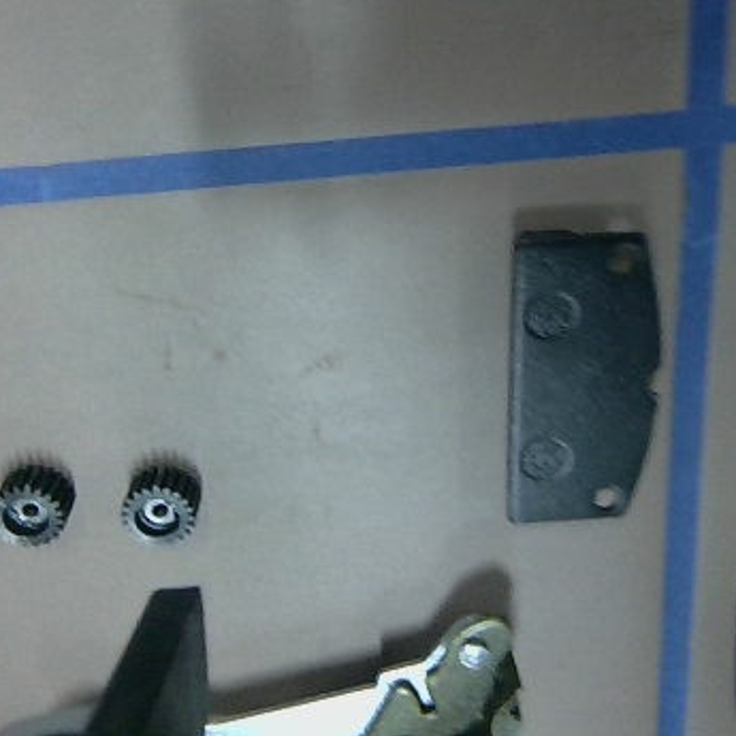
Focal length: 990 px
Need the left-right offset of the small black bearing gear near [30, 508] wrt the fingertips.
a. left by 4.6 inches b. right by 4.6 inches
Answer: a. left by 4.6 inches
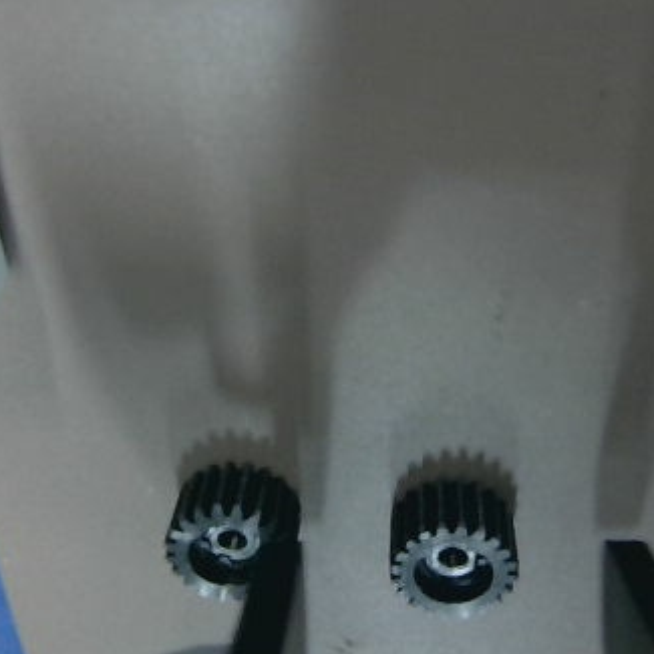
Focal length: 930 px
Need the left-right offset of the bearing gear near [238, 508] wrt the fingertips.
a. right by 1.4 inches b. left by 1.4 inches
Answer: b. left by 1.4 inches
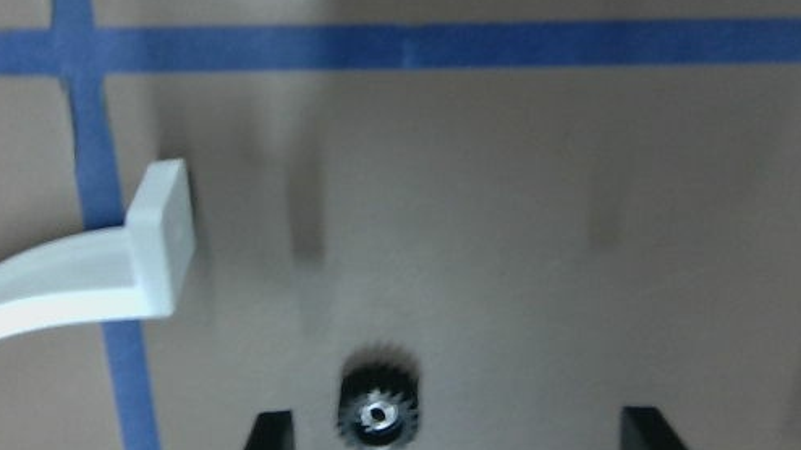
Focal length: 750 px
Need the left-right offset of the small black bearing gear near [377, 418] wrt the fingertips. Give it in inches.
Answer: Left by 0.7 inches.
